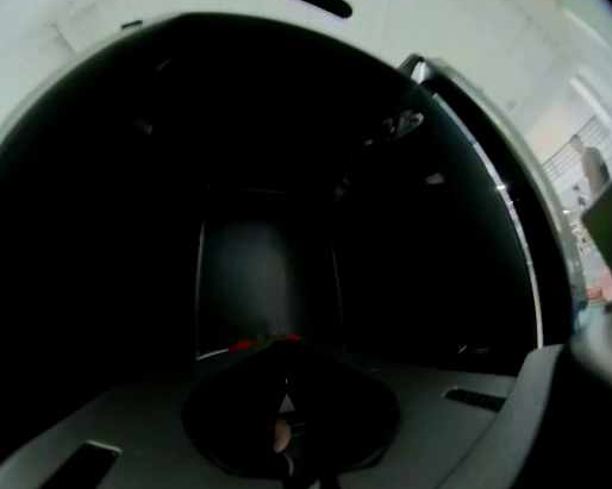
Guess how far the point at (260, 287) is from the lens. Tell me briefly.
In camera coordinates, the point at (260, 287) has a depth of 0.290m.

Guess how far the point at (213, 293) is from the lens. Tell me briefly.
In camera coordinates, the point at (213, 293) has a depth of 0.260m.

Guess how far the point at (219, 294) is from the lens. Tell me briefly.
In camera coordinates, the point at (219, 294) has a depth of 0.263m.

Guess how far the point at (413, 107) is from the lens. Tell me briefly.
In camera coordinates, the point at (413, 107) has a depth of 0.194m.

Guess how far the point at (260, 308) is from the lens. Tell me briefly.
In camera coordinates, the point at (260, 308) has a depth of 0.277m.

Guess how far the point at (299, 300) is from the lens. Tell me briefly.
In camera coordinates, the point at (299, 300) has a depth of 0.305m.

